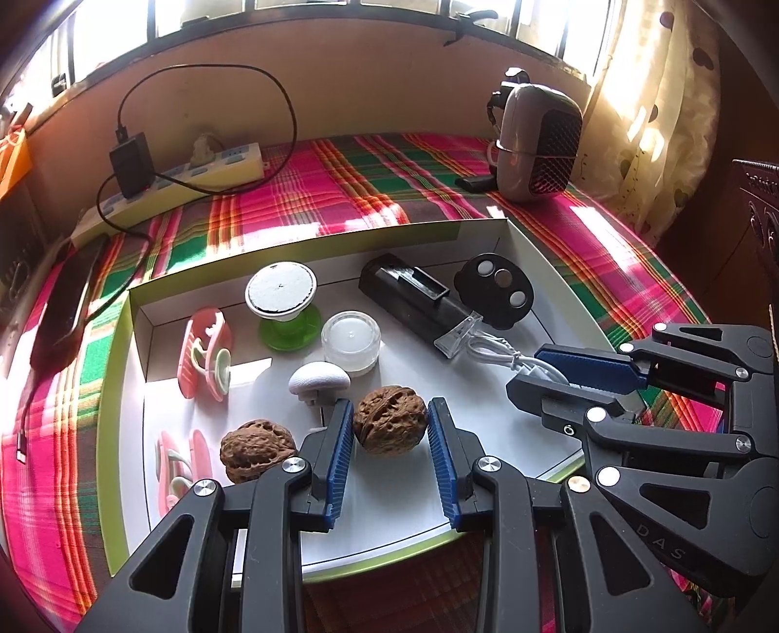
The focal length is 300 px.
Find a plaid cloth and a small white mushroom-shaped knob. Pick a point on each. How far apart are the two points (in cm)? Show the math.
Plaid cloth: pixel (355, 183), depth ≈ 27.1 cm
Small white mushroom-shaped knob: pixel (315, 383), depth ≈ 11.3 cm
Difference in the image plane ≈ 16.7 cm
Depth difference = 27.1 − 11.3 = 15.8 cm
Total distance = √(difference in the image plane² + depth difference²) = √(16.7² + 15.8²) = 23.0 cm
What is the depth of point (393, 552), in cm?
7.3
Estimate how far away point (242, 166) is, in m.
0.25
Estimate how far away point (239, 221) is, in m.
0.22
